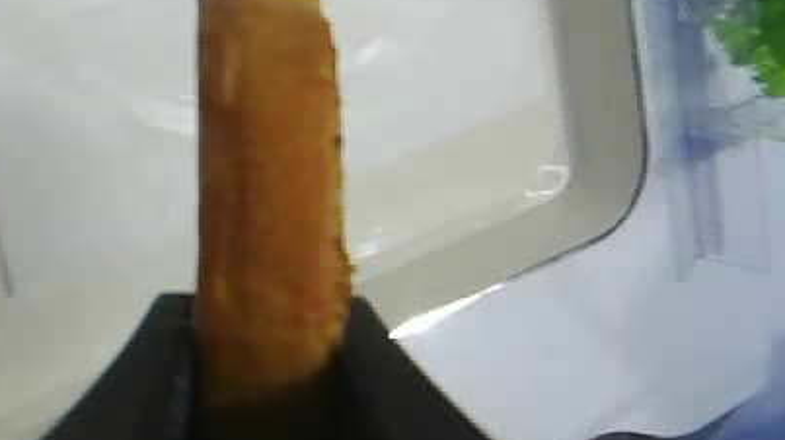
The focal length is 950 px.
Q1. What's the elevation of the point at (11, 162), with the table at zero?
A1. 0.0 cm.

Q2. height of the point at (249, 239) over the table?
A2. 18.1 cm.

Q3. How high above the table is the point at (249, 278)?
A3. 18.1 cm.

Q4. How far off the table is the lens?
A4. 27.0 cm.

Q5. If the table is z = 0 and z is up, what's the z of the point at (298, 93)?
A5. 18.0 cm.

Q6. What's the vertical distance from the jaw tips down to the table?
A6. 16.6 cm.

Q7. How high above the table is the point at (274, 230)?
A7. 18.2 cm.

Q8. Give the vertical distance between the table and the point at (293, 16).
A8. 17.6 cm.

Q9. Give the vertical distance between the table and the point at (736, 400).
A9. 0.0 cm.

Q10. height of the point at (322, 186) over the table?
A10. 18.2 cm.

